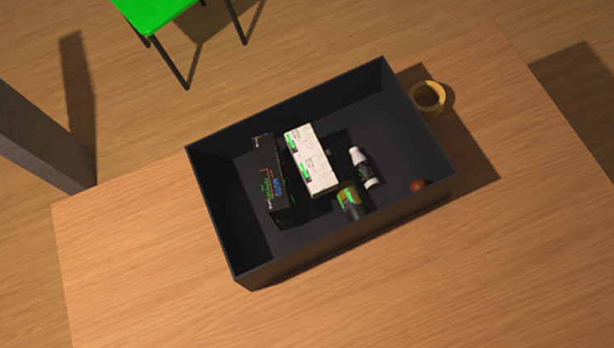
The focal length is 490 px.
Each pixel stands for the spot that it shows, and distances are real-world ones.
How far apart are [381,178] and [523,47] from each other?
134.8cm

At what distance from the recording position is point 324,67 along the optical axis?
2.39 metres

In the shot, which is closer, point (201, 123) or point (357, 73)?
point (357, 73)

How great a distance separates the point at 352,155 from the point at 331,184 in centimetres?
16.3

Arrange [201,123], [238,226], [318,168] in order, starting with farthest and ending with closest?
1. [201,123]
2. [238,226]
3. [318,168]

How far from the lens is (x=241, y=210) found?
1401 mm

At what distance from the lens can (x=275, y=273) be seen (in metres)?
1.24

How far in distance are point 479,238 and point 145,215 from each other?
94.9 cm

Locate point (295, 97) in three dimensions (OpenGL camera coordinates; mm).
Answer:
(-30, 209, -1329)

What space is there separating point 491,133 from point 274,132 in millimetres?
626

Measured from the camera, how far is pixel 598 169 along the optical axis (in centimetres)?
129.9

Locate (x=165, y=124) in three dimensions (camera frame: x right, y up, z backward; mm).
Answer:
(-697, 242, -2395)

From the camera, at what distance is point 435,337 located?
1199 mm

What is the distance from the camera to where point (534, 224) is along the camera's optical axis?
1.27 metres

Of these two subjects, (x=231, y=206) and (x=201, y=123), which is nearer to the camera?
(x=231, y=206)

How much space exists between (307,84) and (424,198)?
127.3cm

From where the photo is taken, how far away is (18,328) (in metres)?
2.10

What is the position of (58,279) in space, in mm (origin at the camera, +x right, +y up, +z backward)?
(-1101, -468, -2161)

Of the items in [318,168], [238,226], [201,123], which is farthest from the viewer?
[201,123]

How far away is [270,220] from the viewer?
1376 mm

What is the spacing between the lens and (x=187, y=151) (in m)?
1.31

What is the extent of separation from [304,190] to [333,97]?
0.28 m
